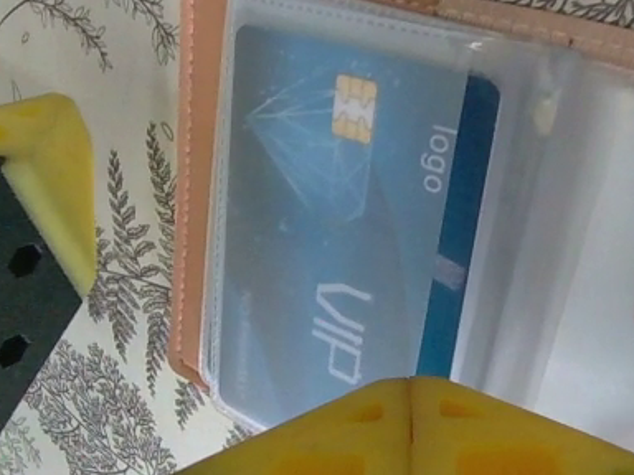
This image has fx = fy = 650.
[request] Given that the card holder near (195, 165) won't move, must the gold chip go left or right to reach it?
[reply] left
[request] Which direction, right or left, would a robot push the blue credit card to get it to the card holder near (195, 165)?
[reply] left
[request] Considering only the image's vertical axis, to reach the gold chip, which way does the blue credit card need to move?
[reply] up
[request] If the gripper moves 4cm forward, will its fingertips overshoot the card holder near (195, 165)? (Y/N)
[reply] N.
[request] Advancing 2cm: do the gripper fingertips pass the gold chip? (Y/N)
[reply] N.
